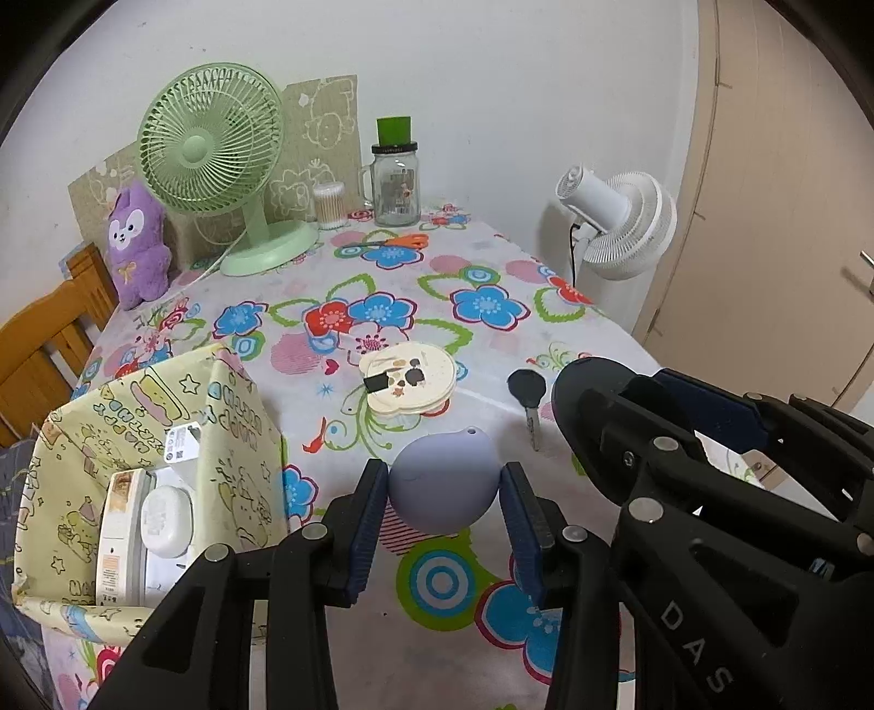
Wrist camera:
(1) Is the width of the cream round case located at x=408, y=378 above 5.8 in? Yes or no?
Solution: No.
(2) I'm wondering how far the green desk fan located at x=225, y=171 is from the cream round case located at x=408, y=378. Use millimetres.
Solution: 334 mm.
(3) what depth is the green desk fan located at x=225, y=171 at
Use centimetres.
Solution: 27.6 cm.
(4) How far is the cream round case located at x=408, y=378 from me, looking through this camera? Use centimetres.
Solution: 26.1 cm.
